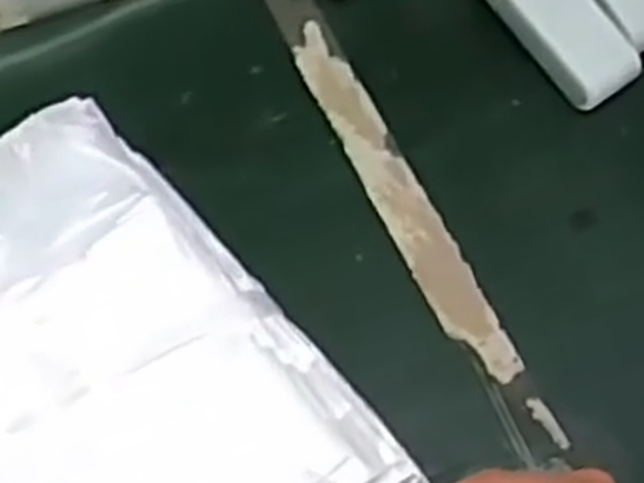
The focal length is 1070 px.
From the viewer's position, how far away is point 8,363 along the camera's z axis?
1.569 ft

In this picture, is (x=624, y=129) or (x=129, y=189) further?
(x=624, y=129)

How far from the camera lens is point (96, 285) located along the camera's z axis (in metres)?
0.490

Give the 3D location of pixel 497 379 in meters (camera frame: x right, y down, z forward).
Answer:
(0.087, 0.068, 0.519)

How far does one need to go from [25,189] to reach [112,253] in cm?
6.0

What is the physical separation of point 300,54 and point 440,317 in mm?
172

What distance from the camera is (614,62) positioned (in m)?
0.577

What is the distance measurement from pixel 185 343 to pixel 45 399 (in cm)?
6.4

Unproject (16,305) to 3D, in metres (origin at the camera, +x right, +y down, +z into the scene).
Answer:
(-0.136, 0.029, 0.490)

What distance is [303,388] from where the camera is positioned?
1.577 ft

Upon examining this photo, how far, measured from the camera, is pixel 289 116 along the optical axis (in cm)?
58.9

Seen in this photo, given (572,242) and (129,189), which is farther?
(572,242)

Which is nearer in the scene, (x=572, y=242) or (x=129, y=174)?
(x=129, y=174)

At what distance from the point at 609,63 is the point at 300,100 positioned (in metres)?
0.168

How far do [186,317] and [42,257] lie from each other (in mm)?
72

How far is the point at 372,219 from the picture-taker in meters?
0.560

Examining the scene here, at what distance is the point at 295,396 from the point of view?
18.75 inches

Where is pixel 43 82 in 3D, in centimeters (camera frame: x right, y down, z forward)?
(-14.7, -8.3, 59.3)

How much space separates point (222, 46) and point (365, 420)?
0.784 feet

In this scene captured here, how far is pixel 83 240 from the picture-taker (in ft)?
1.648

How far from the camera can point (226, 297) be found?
49.9 cm
